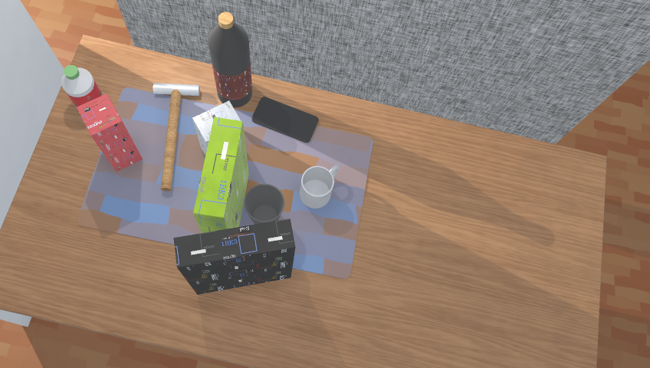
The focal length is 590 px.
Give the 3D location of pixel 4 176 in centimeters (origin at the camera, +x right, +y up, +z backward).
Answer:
(-84.8, 1.9, -155.7)

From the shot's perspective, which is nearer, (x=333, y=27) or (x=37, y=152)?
(x=37, y=152)

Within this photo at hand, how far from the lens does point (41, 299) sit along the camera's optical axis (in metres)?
1.283

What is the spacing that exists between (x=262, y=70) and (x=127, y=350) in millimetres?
1005

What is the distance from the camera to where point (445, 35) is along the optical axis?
151.8 centimetres

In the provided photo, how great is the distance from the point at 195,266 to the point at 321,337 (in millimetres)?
388

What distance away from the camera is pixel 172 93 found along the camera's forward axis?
1446 millimetres

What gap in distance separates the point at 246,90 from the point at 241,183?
26.3 cm

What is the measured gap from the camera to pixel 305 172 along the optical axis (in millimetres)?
1337

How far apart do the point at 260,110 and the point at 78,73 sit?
423 millimetres

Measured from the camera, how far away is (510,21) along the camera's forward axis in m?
1.414

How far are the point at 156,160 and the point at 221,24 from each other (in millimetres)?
394

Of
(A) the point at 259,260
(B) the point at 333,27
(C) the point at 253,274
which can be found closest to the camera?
(A) the point at 259,260

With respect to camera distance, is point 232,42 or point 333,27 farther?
point 333,27

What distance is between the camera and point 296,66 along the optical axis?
181.3 centimetres

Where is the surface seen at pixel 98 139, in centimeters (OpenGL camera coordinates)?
(-47.2, 9.2, -122.5)

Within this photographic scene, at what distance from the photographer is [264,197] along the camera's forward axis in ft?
4.444

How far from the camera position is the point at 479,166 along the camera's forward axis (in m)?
1.477

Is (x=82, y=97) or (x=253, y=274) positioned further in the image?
(x=82, y=97)

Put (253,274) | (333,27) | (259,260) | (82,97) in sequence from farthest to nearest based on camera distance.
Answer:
(333,27) → (82,97) → (253,274) → (259,260)

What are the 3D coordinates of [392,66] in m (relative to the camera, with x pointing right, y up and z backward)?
(0.194, 0.340, -1.701)

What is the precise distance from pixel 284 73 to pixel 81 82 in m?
0.693

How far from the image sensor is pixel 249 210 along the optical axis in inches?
52.36
